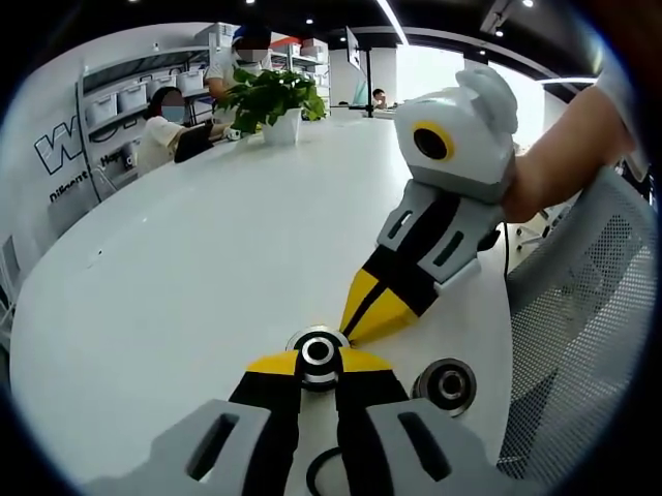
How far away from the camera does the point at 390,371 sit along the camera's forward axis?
0.084 meters

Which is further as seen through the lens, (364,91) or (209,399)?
(364,91)

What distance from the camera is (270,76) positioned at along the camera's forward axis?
1.705 feet

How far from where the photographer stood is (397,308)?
4.70 inches

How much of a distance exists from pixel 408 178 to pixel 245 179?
33.6 cm

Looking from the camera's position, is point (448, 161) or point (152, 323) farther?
point (152, 323)

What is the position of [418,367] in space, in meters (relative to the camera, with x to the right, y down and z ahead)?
(0.063, 0.081, 0.129)

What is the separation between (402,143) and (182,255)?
26.6 cm

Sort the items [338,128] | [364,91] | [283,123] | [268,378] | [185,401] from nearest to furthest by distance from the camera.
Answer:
[268,378]
[185,401]
[283,123]
[338,128]
[364,91]

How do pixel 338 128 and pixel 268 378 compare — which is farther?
pixel 338 128

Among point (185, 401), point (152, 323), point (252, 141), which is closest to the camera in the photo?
point (185, 401)

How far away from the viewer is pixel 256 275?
0.205 meters

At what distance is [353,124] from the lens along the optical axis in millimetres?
1078

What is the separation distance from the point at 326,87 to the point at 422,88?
2.123m

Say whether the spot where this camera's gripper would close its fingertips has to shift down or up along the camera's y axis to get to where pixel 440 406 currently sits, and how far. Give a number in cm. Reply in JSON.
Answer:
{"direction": "down", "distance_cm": 3.1}

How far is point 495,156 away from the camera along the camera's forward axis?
0.083 meters

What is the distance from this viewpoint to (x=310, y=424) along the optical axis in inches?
4.06

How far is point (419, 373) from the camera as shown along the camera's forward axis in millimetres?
125

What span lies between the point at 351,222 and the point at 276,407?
0.234 metres

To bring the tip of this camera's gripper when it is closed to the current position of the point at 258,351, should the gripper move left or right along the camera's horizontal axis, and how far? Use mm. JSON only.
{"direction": "left", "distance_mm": 55}

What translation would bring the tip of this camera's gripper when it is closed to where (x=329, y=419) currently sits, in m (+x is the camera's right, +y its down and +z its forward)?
(-0.003, 0.044, -0.010)

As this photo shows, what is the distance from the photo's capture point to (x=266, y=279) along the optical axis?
0.201 m

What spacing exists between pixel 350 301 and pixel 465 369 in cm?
9.4

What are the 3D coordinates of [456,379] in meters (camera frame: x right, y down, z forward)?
(0.079, 0.079, 0.101)

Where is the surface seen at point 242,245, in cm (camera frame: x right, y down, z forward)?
(-10.1, -0.7, 24.4)

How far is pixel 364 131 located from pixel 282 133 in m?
0.399

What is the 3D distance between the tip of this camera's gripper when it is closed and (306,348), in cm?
1.9
